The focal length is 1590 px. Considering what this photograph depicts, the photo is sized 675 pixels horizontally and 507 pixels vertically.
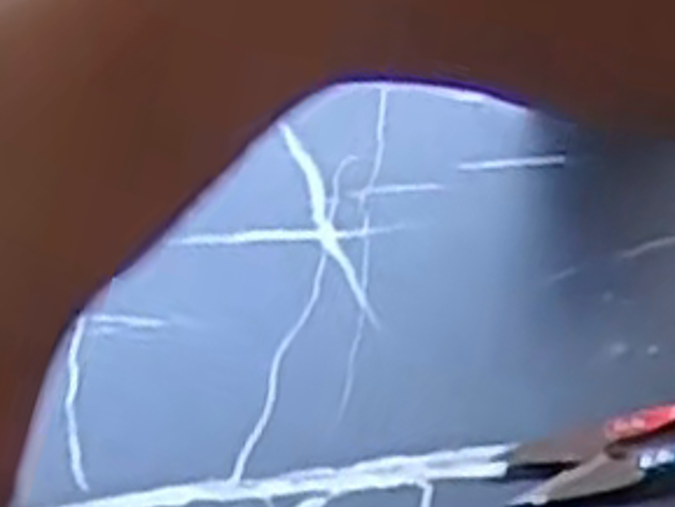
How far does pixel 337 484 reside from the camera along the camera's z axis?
417mm

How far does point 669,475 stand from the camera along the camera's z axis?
0.418 m

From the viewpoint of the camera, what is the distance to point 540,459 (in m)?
0.423

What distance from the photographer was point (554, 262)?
0.488 metres

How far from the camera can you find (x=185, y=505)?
410 millimetres

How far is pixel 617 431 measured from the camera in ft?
1.406

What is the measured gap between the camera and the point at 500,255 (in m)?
0.498

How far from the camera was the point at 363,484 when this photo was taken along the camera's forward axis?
0.418 meters

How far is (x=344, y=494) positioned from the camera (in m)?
0.414
